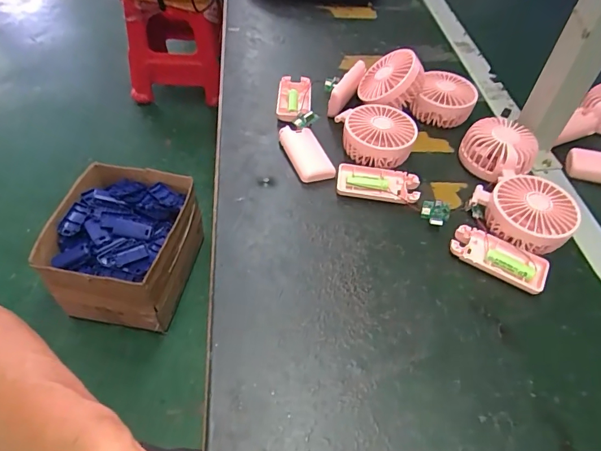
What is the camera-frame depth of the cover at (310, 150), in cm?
52.2
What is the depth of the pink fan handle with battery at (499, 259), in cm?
44.6
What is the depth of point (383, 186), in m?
0.491
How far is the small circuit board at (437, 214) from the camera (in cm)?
46.9
